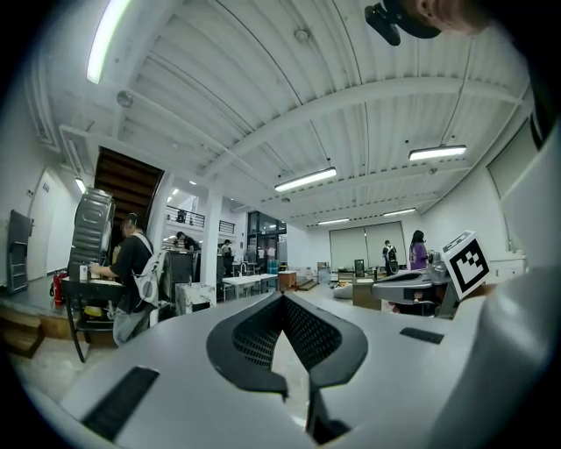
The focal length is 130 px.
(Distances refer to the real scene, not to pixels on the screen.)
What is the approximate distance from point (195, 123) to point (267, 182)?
5.919 feet

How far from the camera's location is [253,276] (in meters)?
3.18

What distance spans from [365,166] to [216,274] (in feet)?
12.31

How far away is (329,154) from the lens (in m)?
2.05

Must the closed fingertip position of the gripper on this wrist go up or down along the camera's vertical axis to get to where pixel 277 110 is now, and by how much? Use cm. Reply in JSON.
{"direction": "up", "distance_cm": 146.2}

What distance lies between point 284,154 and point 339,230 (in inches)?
158.25

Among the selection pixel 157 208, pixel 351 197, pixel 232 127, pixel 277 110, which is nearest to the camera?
pixel 277 110

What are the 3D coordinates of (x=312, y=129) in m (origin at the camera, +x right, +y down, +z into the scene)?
(0.438, -1.341, 1.567)

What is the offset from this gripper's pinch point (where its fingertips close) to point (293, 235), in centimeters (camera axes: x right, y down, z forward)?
(55.0, 34.1, 576.1)

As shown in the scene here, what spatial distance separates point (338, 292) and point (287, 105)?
426.1 cm

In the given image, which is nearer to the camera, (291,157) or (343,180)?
(291,157)

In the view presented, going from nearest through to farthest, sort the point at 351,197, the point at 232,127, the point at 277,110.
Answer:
the point at 277,110
the point at 232,127
the point at 351,197

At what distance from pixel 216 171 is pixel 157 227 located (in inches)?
54.01

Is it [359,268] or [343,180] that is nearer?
[343,180]

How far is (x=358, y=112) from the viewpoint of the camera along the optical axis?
1.23 meters

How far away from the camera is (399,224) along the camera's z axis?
4.10 meters

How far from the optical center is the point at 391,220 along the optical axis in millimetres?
4253

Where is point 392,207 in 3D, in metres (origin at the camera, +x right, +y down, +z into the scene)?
(3.712, -0.642, 3.649)

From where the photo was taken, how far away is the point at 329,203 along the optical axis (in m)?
4.00

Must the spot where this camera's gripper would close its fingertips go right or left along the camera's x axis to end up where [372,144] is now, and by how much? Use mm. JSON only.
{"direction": "right", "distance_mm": 1468}

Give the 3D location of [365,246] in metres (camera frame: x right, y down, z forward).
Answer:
(3.280, 0.779, 4.584)

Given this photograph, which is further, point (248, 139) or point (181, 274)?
point (181, 274)

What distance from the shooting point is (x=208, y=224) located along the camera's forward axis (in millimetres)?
2296

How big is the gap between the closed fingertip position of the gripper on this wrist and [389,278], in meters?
0.22

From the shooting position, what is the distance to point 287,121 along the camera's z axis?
1.32 meters

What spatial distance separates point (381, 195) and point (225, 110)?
4.30m

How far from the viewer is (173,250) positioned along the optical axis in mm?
1945
